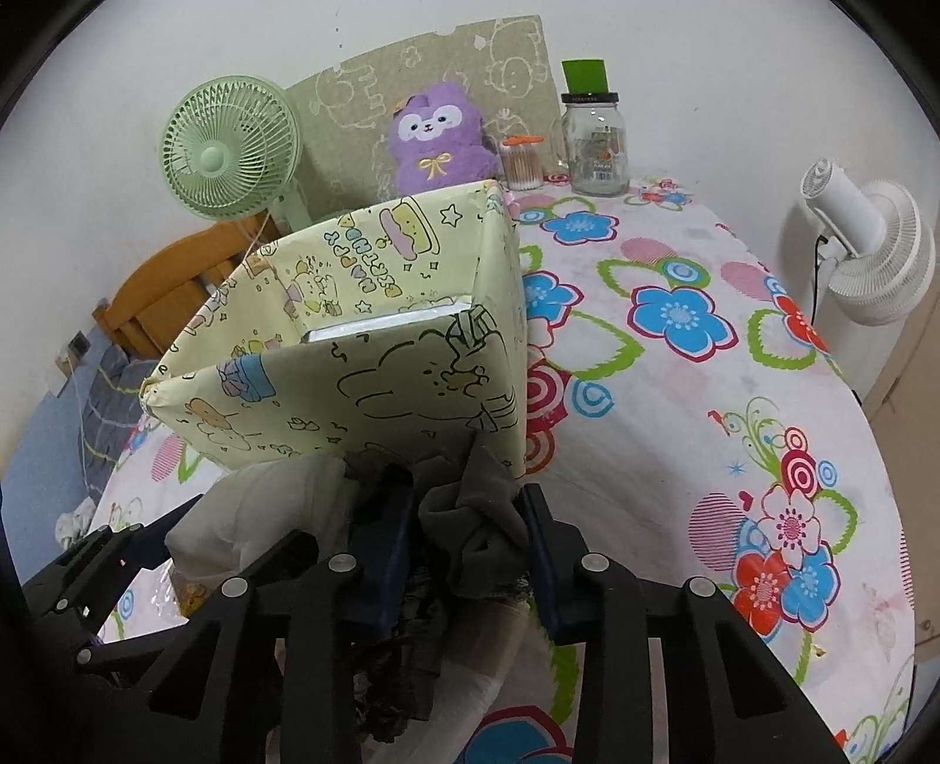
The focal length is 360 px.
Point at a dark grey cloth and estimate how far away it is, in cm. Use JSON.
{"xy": [468, 515], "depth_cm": 10.0}
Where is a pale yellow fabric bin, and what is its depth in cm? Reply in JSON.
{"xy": [409, 290], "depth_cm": 24.9}
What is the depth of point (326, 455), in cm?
14.1
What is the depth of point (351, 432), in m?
0.139
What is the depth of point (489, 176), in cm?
41.0
